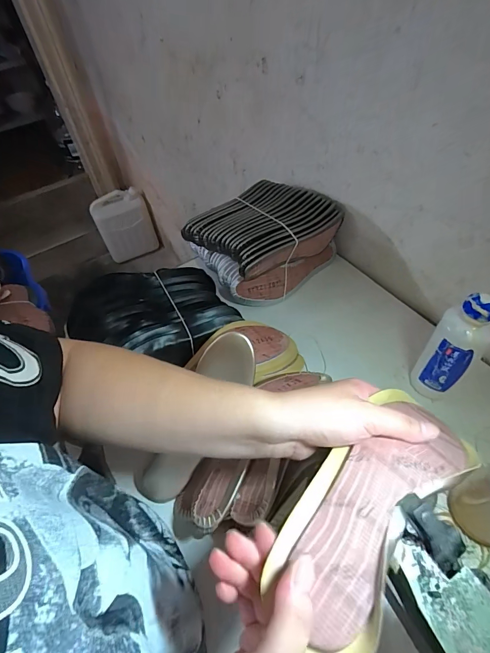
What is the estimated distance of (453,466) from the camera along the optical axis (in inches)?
10.86

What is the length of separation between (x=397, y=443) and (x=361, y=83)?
452 mm

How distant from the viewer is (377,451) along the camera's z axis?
27.4cm

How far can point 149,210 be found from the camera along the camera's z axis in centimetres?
161.4

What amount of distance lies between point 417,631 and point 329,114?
599 millimetres

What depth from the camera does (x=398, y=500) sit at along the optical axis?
0.251 m

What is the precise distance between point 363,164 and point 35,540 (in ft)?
1.866

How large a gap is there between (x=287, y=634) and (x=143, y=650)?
12.6 cm

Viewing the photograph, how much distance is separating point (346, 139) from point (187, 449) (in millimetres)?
495

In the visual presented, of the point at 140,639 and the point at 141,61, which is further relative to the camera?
the point at 141,61

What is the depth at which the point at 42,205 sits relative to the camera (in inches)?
71.08

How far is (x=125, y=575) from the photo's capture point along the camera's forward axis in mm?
257

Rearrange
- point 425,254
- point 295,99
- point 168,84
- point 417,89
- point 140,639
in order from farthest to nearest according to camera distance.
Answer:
1. point 168,84
2. point 295,99
3. point 425,254
4. point 417,89
5. point 140,639

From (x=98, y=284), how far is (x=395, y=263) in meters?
0.488

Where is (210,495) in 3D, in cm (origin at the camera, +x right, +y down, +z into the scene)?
(-3.7, 18.0, 38.6)

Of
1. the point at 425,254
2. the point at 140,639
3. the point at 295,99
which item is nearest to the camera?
the point at 140,639

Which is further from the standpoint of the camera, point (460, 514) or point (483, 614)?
point (460, 514)

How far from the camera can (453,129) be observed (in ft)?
1.252

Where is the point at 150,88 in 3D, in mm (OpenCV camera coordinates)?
(-294, -745, 1027)

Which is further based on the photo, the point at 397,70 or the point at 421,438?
the point at 397,70

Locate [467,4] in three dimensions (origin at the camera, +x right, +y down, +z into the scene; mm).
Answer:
(212, -308, 312)

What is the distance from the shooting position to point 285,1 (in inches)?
20.84

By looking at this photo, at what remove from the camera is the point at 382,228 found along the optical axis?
0.552 metres
